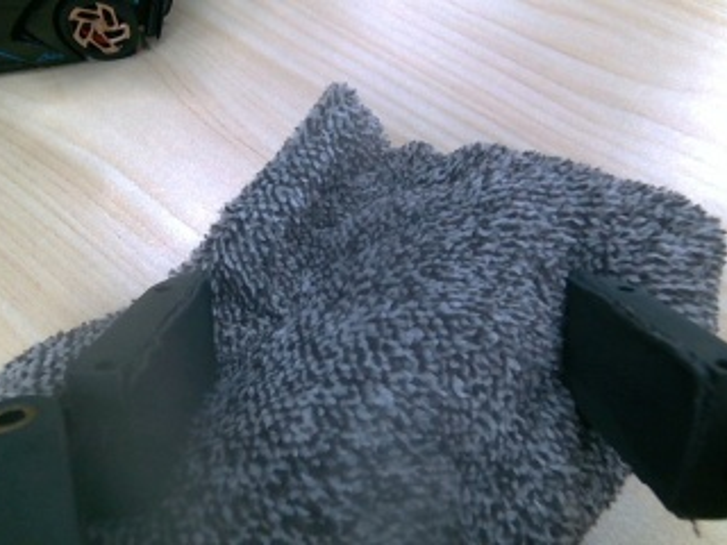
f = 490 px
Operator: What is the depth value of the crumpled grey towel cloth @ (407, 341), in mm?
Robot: ~75 millimeters.
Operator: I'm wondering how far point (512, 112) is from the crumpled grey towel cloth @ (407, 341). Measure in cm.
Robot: ~10.4 centimeters.
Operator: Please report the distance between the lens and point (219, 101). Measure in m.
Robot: ~0.147 meters.
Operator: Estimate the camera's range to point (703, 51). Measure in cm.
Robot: ~16.8 centimeters.
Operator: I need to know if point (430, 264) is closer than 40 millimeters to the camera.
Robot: No.
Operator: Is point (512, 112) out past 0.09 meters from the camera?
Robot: Yes.
